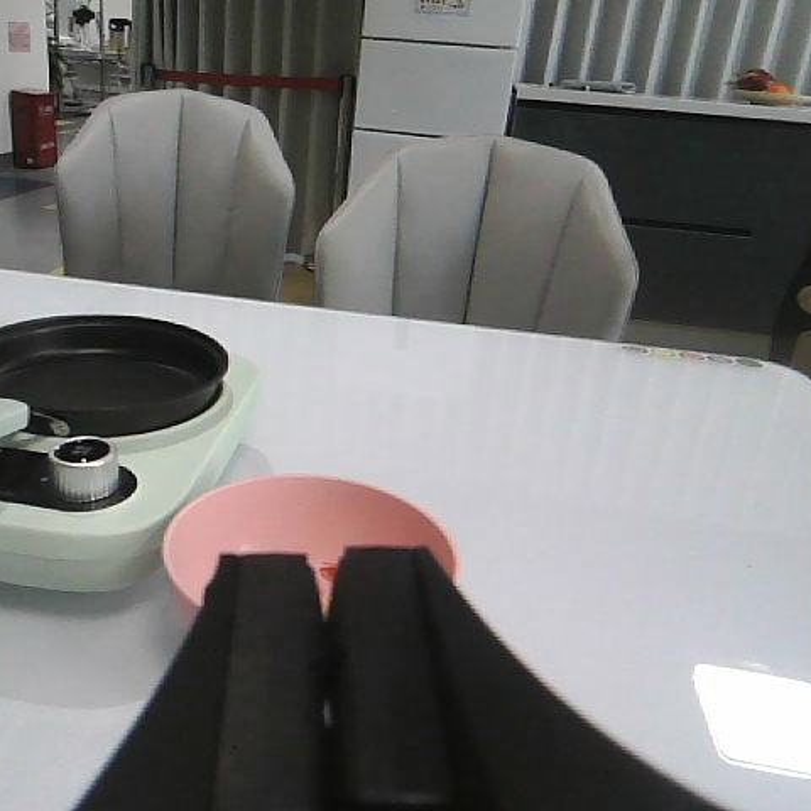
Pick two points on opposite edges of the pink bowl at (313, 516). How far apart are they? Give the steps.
Real span ~ 13.1 cm
Edges: (162, 548), (445, 530)
Span in pixels = sqrt((445 - 162)**2 + (548 - 530)**2) = 284 px
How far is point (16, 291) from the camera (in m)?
0.886
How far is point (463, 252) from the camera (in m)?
1.325
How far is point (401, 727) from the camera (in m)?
0.082
